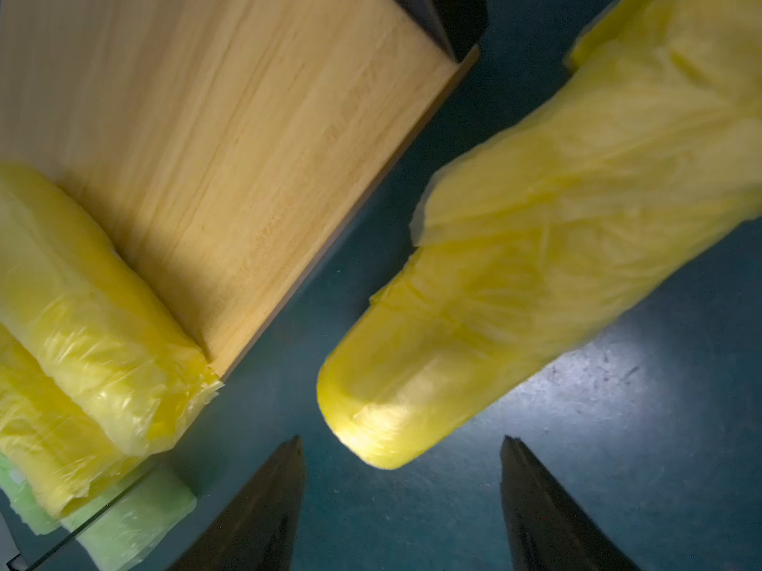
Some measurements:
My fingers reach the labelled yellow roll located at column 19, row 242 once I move 16.2 cm to the left, 4.0 cm up and 6.6 cm forward.
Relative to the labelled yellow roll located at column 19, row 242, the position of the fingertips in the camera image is lower.
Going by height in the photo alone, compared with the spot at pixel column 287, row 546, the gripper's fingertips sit higher.
